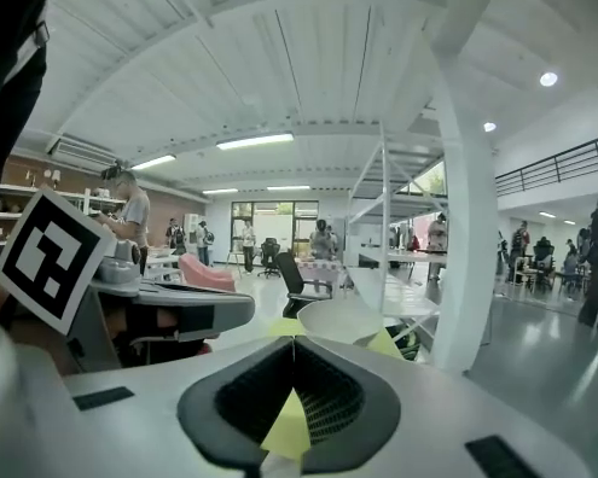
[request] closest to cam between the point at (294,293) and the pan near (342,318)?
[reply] The pan near (342,318)
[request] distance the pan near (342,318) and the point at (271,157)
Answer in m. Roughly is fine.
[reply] ~3.9 m
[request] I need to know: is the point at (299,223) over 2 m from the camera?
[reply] Yes
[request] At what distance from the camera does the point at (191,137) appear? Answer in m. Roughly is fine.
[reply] ~2.8 m
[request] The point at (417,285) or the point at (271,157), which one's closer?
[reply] The point at (417,285)
